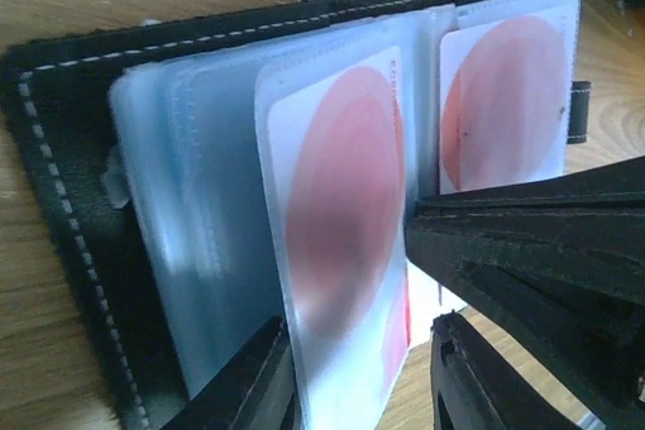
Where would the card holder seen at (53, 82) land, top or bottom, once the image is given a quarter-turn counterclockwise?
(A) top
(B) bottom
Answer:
(B) bottom
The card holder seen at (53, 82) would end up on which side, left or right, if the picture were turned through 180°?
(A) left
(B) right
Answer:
(B) right
